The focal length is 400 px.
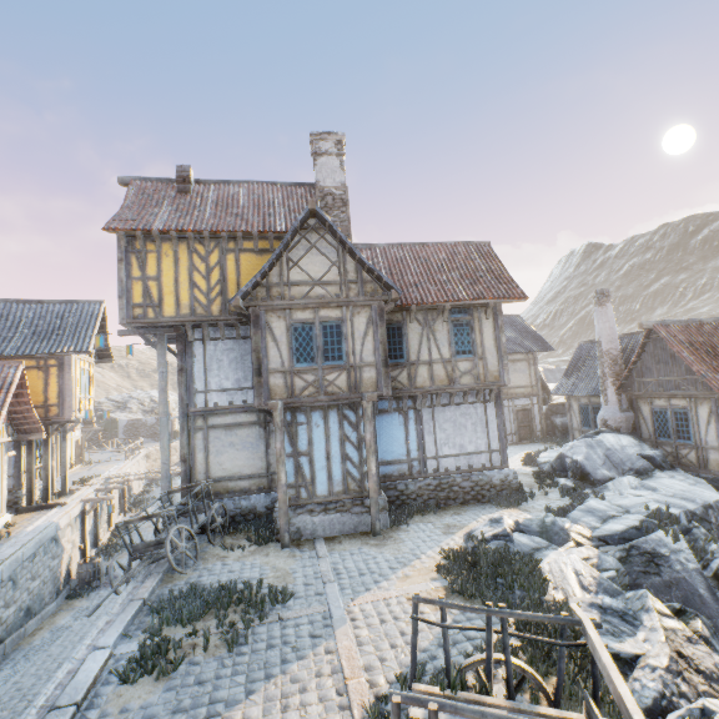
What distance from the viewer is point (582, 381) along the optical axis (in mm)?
21680

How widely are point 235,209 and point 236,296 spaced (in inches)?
197

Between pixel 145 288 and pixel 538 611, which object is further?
pixel 145 288

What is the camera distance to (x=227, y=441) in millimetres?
13961

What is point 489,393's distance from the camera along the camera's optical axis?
47.3 ft

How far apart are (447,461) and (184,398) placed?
30.9 feet

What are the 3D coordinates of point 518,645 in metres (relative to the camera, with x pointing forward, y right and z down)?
(6.23, 2.49, 4.45)

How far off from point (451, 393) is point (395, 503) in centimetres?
424

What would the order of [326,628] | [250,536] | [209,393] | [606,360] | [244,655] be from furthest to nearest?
1. [606,360]
2. [209,393]
3. [250,536]
4. [326,628]
5. [244,655]

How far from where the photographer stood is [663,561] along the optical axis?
8.56m

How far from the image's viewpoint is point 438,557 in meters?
9.88

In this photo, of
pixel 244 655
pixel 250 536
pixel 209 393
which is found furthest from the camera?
pixel 209 393

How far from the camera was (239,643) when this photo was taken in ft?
23.7

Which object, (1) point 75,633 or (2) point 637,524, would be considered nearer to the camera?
(2) point 637,524

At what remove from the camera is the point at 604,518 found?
35.1 ft

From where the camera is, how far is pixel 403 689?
5.65 m

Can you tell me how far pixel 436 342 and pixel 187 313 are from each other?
845 centimetres

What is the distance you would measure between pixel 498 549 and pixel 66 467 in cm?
2243

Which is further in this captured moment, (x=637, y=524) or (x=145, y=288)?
(x=145, y=288)

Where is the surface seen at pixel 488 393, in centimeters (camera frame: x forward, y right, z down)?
(1453, 478, 124)

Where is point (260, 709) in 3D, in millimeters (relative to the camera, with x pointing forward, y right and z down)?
(5662, -1347, 4796)

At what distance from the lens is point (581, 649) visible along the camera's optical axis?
19.0ft

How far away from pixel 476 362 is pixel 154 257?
37.7 feet
